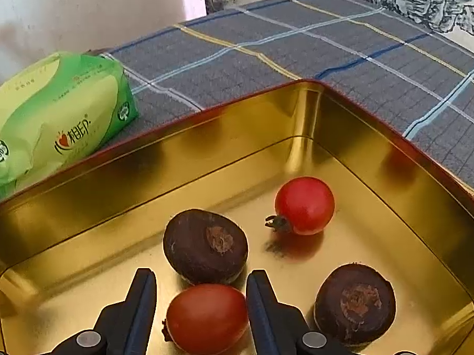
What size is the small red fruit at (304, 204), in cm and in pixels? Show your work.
Physical span ≈ 3.0 cm
Edges: (293, 232), (316, 178)
Apparent span = √((316 − 293)² + (232 − 178)²) = 59 px
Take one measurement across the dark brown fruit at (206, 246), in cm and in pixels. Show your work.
Physical span ≈ 3.9 cm
Edges: (163, 246), (247, 246)
Apparent span = 247 − 163 = 84 px
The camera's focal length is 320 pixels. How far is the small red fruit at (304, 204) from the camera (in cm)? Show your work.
Distance from the camera = focal length × physical span ÷ apparent span = 320 × 3.0 ÷ 59 = 16.3 cm
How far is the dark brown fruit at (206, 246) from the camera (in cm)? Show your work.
Distance from the camera = focal length × physical span ÷ apparent span = 320 × 3.9 ÷ 84 = 14.9 cm
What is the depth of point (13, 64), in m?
0.728
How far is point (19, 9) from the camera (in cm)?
64.9
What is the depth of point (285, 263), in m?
0.164
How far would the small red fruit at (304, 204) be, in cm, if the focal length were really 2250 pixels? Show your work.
Distance from the camera = focal length × physical span ÷ apparent span = 2250 × 3.0 ÷ 59 = 114.4 cm
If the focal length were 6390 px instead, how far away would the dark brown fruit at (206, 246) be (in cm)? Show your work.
Distance from the camera = focal length × physical span ÷ apparent span = 6390 × 3.9 ÷ 84 = 296.7 cm
